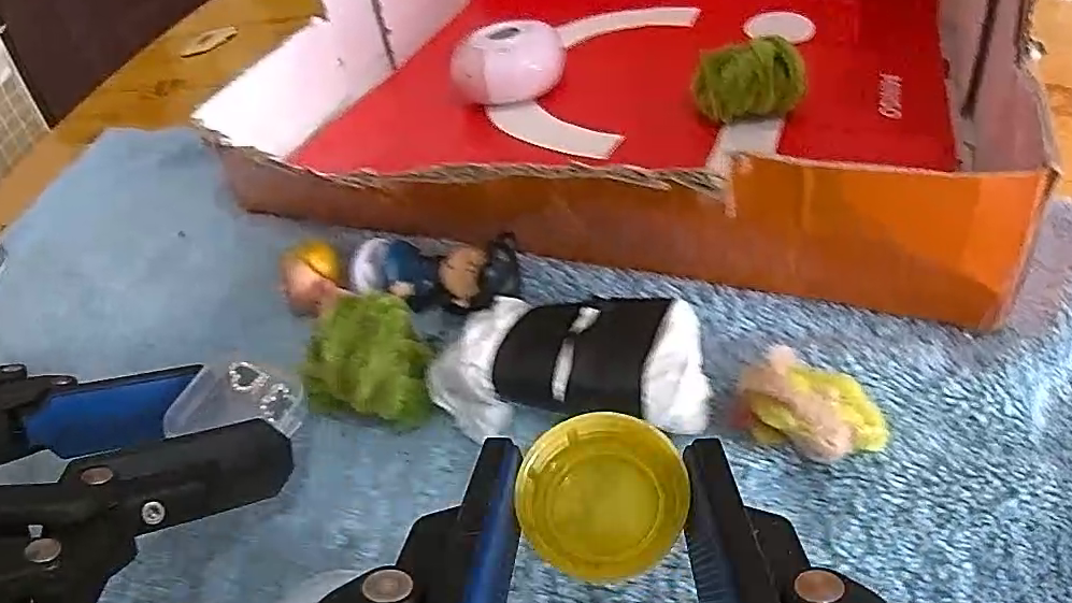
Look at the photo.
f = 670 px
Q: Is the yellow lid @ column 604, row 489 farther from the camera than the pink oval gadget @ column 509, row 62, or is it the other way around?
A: Probably the pink oval gadget.
